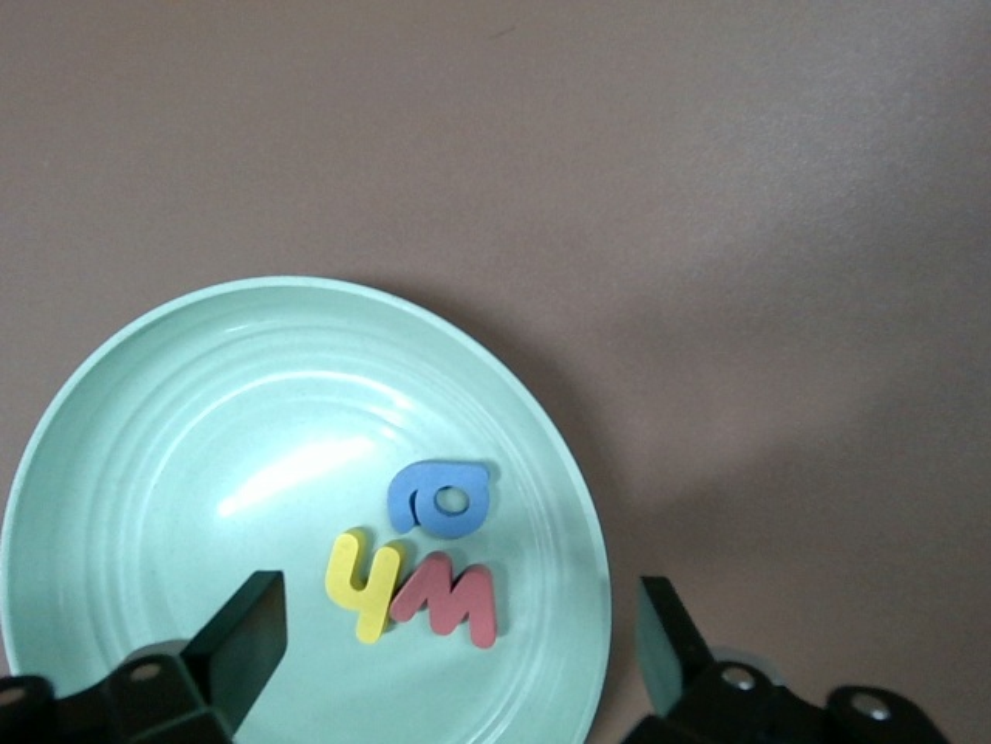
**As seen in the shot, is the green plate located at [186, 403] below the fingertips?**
no

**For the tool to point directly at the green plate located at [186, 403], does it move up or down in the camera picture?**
up

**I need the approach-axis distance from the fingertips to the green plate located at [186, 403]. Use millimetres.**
50 mm

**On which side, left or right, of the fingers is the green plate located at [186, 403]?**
left

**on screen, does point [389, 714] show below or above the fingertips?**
below

